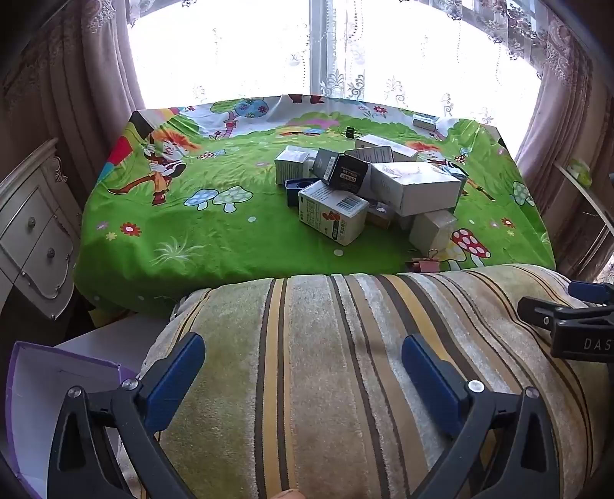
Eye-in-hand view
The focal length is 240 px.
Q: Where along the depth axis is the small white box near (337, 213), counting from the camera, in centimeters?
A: 22.6 cm
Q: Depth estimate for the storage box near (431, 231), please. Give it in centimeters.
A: 21.8 cm
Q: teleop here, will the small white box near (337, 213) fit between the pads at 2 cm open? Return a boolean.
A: false
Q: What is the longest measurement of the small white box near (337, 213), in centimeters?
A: 7.8 cm
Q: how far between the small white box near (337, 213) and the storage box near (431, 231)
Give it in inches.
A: 4.0 in
